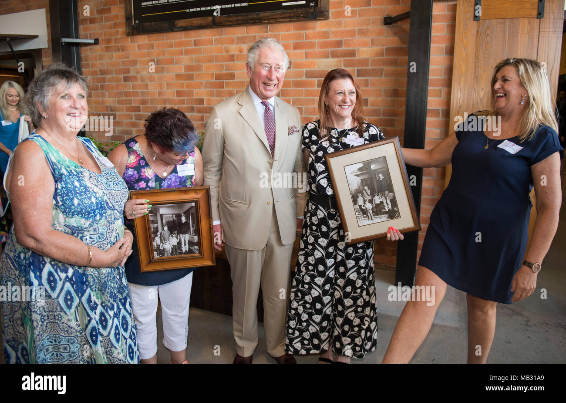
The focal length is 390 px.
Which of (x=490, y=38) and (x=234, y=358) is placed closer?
(x=234, y=358)

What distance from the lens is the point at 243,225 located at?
2268 mm

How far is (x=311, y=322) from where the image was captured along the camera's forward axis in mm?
2436

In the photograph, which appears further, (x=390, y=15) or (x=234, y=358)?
(x=390, y=15)

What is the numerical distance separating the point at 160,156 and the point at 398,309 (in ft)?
7.43

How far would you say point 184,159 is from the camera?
2.10 metres

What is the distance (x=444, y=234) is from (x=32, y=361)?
202 cm

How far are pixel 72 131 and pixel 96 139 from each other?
374 cm

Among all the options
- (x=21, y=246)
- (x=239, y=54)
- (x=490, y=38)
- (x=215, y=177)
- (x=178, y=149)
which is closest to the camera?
(x=21, y=246)

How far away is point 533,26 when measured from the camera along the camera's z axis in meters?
3.00

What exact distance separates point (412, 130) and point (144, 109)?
313cm

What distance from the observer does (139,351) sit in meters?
2.26

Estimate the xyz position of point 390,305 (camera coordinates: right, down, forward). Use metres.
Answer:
(0.89, 0.86, 3.26)

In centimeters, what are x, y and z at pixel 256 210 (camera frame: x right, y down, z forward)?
(-15, 5, 225)

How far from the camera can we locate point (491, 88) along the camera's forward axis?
197 cm

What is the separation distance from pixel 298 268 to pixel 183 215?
0.80m

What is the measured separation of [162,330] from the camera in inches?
122

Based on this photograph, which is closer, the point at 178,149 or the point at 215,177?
the point at 178,149

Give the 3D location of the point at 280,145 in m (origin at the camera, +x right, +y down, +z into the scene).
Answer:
(-0.02, -0.32, 2.27)

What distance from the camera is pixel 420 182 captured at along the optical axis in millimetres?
3227

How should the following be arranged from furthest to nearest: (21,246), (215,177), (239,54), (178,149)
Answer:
(239,54), (215,177), (178,149), (21,246)

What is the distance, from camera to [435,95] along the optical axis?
3268 millimetres

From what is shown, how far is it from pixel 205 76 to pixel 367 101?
5.92 ft
